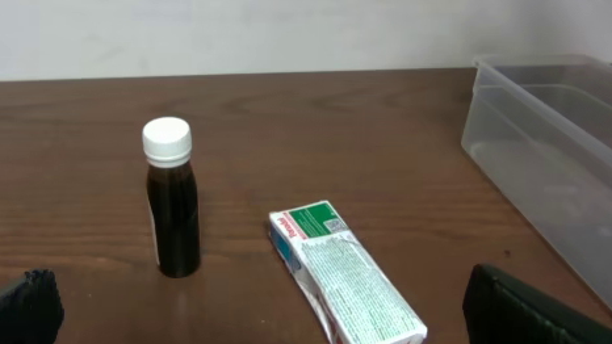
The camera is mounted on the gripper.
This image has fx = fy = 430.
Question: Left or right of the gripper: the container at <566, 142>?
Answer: right

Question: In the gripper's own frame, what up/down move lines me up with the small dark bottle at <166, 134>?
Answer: down: 4.0 cm

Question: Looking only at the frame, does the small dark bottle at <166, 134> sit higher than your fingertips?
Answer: yes

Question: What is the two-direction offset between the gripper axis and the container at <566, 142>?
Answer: right: 23.0 cm and down: 6.8 cm

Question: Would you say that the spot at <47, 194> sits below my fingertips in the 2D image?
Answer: no

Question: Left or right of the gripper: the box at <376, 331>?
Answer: right

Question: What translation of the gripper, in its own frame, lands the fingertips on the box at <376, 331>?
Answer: right: 7.1 cm, down: 13.2 cm and forward: 9.7 cm

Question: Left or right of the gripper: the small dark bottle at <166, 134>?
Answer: left

